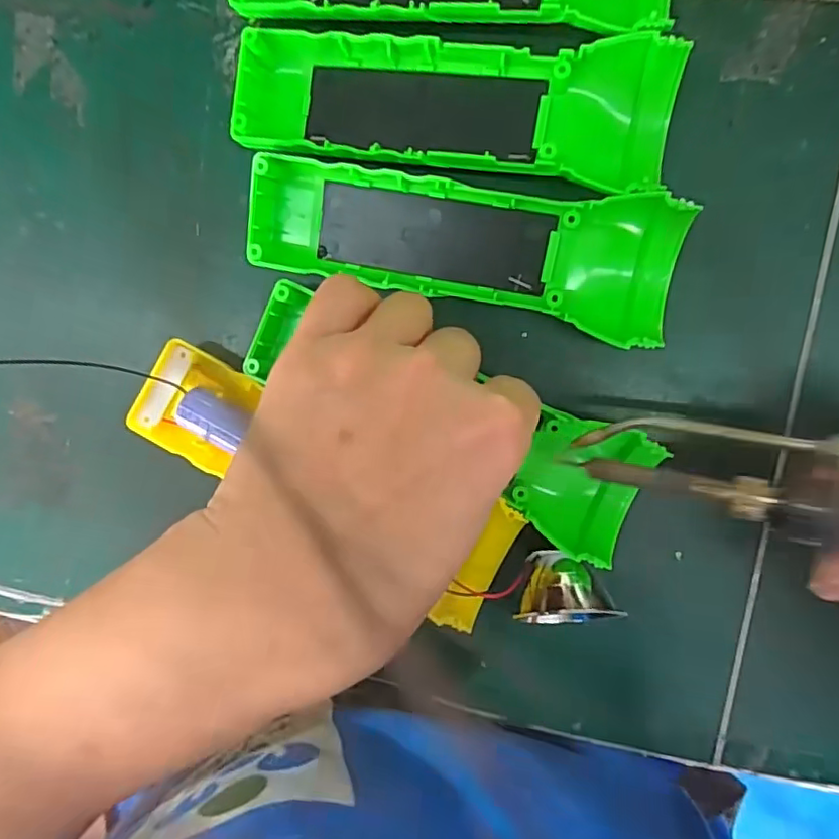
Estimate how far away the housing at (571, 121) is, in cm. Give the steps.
Opposite edges: (231, 109), (672, 112)
Physical size: about 16.5 cm
Size in the image = sqrt((672 - 231)^2 + (112 - 109)^2) = 441 px
Focal length: about 590 px
Depth = focal length * physical size / size in the image = 590 * 16.5 / 441 = 22.1 cm
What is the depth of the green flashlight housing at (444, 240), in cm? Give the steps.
Opposite edges: (247, 228), (675, 268)
Physical size: about 16.3 cm
Size in the image = sqrt((675 - 247)^2 + (268 - 228)^2) = 430 px
Depth = focal length * physical size / size in the image = 590 * 16.3 / 430 = 22.4 cm
